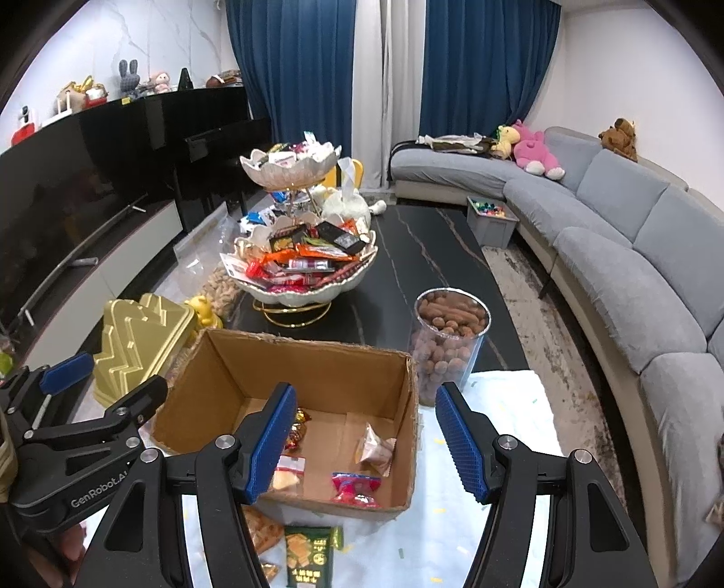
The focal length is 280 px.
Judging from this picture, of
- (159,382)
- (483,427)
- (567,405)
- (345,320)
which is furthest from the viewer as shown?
(567,405)

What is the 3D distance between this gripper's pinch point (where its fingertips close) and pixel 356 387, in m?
0.189

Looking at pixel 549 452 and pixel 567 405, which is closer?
pixel 549 452

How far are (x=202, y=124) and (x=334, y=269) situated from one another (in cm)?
208.9

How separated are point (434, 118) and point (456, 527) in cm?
265.8

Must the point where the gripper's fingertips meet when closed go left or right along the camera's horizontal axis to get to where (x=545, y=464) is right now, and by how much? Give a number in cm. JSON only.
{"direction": "right", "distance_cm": 5.6}

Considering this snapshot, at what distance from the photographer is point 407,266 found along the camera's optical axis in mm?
656

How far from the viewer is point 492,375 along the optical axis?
41.6 cm

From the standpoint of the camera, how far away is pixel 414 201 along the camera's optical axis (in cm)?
180.5

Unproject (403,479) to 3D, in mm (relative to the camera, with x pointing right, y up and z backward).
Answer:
(31, -143, -205)

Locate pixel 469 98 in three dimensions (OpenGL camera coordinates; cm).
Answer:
(91.0, 188.5, -181.8)

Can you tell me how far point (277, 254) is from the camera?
1.492 ft

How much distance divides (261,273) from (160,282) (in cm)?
133.4

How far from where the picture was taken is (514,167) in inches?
64.81

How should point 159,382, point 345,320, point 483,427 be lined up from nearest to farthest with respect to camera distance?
point 483,427
point 159,382
point 345,320

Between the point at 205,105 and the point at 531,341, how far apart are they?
2.587 metres

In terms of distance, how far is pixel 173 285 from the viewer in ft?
4.265

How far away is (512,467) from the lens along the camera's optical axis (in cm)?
6.3

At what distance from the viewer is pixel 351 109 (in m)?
1.904

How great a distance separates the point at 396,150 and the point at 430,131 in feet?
1.942

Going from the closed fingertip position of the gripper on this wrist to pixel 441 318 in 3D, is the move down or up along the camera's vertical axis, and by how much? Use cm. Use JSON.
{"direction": "up", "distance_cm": 2.6}

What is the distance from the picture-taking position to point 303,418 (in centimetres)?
35.3

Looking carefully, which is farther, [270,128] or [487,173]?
[270,128]

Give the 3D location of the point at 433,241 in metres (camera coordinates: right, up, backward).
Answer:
(0.190, 0.197, -0.755)

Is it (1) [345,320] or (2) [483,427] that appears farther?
(1) [345,320]

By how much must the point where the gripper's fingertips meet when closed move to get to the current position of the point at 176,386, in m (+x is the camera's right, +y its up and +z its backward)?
(-0.193, -0.040, -0.098)

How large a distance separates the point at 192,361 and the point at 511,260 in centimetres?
162.4
